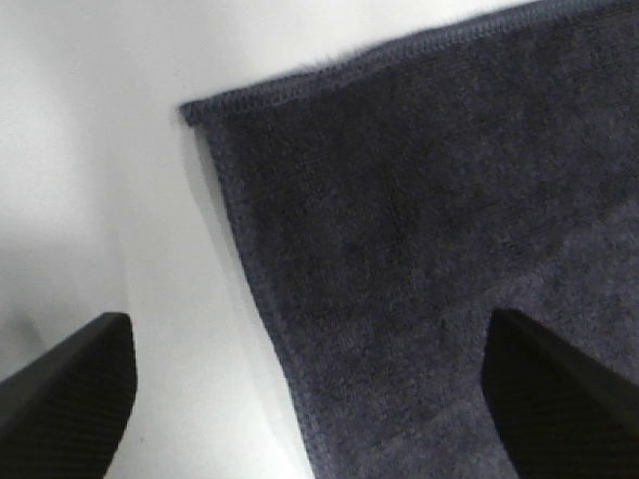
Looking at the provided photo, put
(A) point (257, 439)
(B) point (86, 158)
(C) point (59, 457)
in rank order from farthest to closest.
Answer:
(A) point (257, 439) → (B) point (86, 158) → (C) point (59, 457)

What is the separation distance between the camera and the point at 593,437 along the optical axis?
0.275ft

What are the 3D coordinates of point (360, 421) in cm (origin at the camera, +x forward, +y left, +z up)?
(15.8, -1.2, -5.2)

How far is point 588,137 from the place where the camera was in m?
0.168

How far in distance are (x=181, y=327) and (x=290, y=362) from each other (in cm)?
3.1

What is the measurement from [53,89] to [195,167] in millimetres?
36

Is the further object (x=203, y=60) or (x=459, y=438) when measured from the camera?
(x=459, y=438)

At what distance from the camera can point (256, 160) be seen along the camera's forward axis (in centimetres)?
13.8

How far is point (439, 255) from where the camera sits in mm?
158

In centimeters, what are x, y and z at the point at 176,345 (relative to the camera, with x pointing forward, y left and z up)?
(13.9, 3.7, -2.7)

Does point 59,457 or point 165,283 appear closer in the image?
point 59,457

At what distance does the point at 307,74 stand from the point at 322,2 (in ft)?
0.062

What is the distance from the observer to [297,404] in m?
0.151

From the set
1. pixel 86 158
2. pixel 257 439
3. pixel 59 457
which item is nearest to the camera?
pixel 59 457

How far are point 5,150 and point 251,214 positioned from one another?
5.8 cm

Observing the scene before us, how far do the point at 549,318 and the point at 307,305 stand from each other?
80mm

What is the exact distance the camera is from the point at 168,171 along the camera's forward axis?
0.132 m

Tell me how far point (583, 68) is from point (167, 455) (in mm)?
163

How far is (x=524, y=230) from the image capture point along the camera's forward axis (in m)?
0.166

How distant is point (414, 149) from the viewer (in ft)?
0.494

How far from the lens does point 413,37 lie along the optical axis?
146 millimetres

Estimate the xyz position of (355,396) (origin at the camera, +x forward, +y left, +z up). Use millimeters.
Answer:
(156, -10, -45)

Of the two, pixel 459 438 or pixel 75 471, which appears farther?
pixel 459 438
